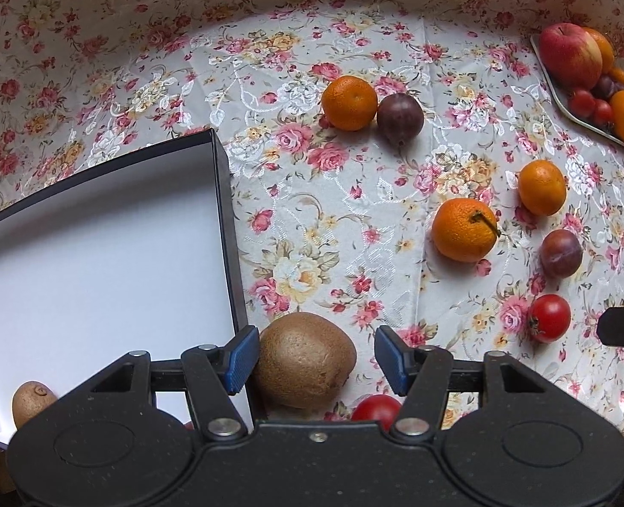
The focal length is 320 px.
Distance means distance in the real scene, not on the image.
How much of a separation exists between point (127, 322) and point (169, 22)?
0.303 meters

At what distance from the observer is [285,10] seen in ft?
0.868

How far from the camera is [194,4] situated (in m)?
0.242

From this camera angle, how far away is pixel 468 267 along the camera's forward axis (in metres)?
0.194

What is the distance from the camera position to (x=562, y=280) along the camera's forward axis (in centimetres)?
18.8

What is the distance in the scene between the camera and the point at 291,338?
0.153 meters

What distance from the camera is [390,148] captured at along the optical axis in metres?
0.217

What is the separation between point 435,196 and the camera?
20.7 centimetres

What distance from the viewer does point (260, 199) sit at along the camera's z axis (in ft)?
0.692

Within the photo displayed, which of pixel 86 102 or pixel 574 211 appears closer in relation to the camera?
pixel 574 211

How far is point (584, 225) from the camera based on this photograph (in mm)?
197

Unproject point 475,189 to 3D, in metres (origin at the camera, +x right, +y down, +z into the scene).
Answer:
(0.118, -0.047, 0.207)

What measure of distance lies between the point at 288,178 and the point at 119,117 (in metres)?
0.184

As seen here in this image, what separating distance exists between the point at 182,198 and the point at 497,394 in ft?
0.692

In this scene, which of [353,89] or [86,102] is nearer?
[353,89]

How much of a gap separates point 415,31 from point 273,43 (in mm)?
140

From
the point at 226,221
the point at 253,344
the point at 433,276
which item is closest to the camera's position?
the point at 253,344

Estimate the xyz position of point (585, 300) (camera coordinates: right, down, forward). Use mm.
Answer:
(217, 37, 183)

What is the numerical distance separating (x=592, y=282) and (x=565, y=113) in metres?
0.166

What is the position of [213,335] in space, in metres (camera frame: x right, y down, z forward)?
(-0.062, 0.051, 0.188)

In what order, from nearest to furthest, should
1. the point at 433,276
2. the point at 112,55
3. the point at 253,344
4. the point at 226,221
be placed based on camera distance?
the point at 253,344
the point at 226,221
the point at 433,276
the point at 112,55

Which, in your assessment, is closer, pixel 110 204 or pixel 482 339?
pixel 482 339

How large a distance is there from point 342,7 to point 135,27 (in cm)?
22.4
